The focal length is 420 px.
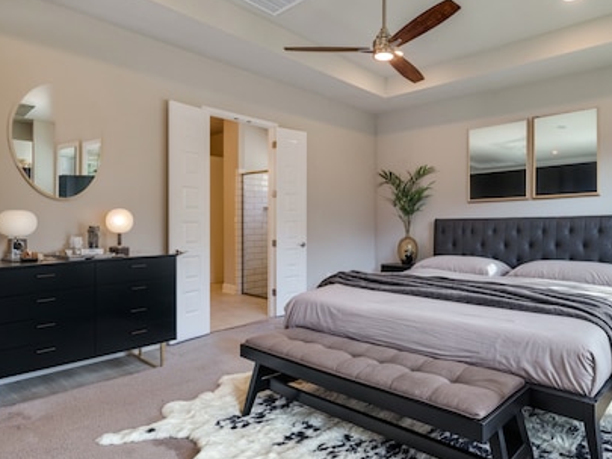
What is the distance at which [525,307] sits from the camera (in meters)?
2.51

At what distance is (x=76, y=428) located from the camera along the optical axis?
2.76 meters

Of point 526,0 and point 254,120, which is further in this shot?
point 254,120

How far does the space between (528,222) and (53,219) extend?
4.84 metres

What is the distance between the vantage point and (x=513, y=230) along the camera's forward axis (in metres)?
4.88

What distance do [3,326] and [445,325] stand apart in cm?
289

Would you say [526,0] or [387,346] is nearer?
[387,346]

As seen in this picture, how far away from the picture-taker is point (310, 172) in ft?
18.9

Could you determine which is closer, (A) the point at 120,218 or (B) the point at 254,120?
(A) the point at 120,218

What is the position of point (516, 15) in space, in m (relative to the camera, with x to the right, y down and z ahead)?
(2.04, -2.07, 3.80)

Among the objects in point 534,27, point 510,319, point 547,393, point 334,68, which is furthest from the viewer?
point 334,68

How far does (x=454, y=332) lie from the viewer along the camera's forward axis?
2344 millimetres

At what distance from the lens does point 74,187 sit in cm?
384

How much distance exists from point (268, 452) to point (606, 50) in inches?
182

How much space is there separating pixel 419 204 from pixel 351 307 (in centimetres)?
354

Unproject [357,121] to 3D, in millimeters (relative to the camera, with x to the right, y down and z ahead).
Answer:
(818, -1658, 6342)

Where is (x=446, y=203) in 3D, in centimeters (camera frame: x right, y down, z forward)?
(201, -38, 573)

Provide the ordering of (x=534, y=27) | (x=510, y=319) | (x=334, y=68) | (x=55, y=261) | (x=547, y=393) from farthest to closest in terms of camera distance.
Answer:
(x=334, y=68), (x=534, y=27), (x=55, y=261), (x=510, y=319), (x=547, y=393)

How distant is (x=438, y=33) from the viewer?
14.0 ft

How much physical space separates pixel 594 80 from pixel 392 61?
2.76 metres

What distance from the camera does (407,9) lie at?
150 inches

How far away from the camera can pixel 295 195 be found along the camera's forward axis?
18.1ft

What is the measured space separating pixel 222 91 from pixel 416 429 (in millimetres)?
3922
